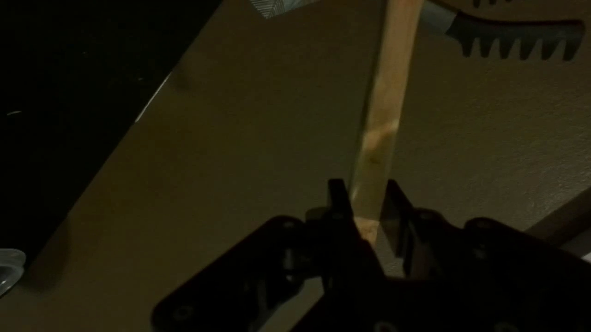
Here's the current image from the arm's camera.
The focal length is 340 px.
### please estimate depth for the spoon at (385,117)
15 cm, roughly.

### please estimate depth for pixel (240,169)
51 cm, roughly.

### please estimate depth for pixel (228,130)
50 cm, roughly.

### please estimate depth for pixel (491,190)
40 cm, roughly.

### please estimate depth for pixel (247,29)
46 cm, roughly.

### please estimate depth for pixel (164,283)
61 cm, roughly.

